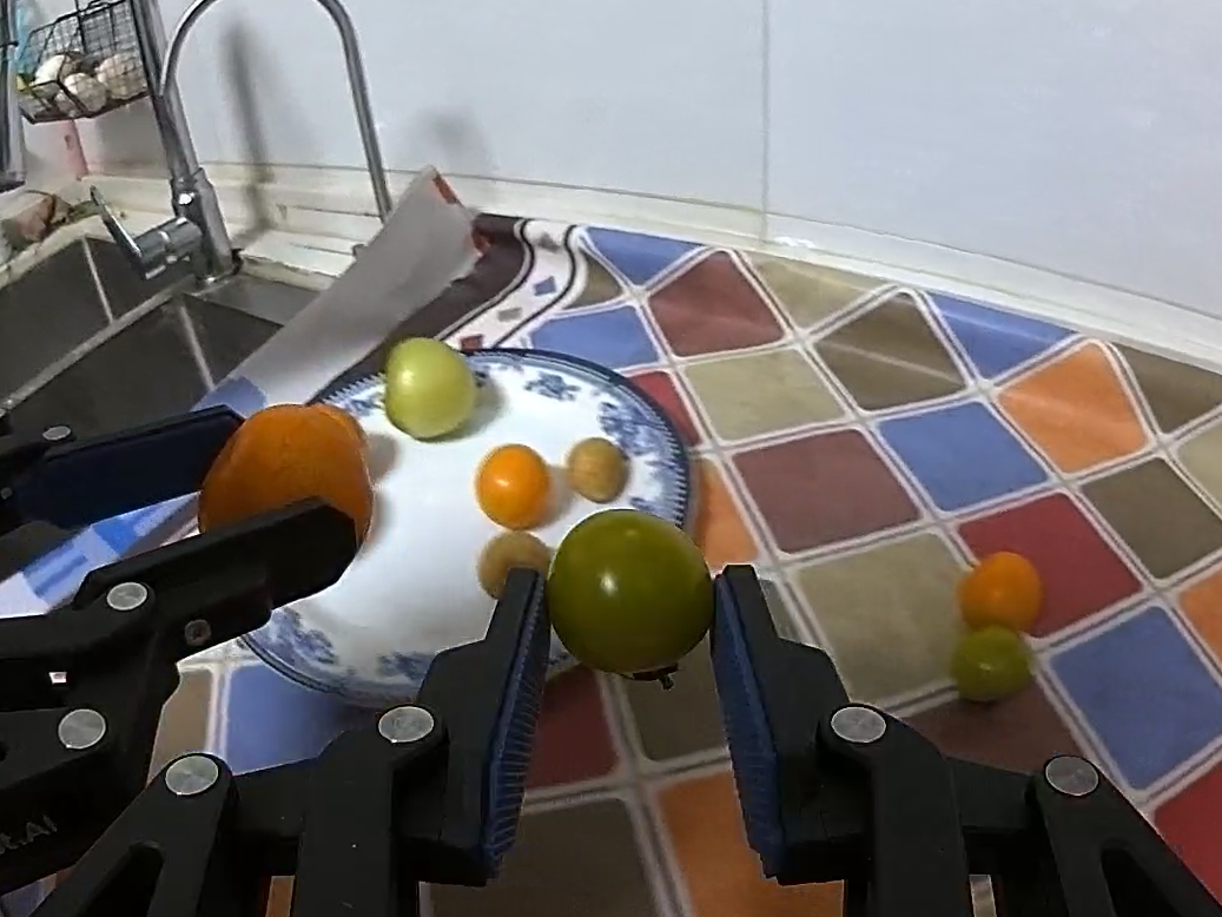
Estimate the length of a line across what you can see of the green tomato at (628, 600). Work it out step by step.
True size ≈ 2.7 cm
Edge pixels: (612, 674), (647, 513)
Size in the image = √((647 − 612)² + (674 − 513)²) = 165 px
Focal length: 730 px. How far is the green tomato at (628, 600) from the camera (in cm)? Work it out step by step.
Depth = focal length × true size ÷ size in the image = 730 × 2.7 ÷ 165 = 11.9 cm
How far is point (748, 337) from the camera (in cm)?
42.1
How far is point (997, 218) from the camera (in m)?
0.353
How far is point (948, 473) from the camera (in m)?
0.319
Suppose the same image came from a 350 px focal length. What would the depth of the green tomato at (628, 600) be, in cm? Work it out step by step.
Depth = focal length × true size ÷ size in the image = 350 × 2.7 ÷ 165 = 5.7 cm
